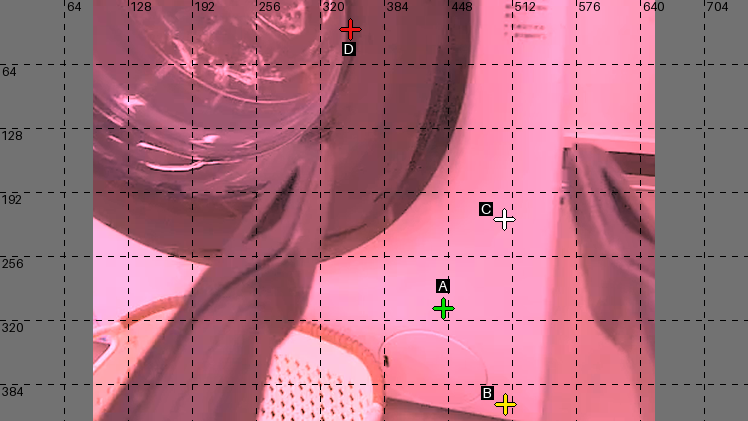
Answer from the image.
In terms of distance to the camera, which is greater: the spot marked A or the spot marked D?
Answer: the spot marked A
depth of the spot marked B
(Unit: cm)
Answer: 63.4 centimetres
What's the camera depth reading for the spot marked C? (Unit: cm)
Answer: 49.3 centimetres
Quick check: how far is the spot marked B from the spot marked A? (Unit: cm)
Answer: 14.1 centimetres
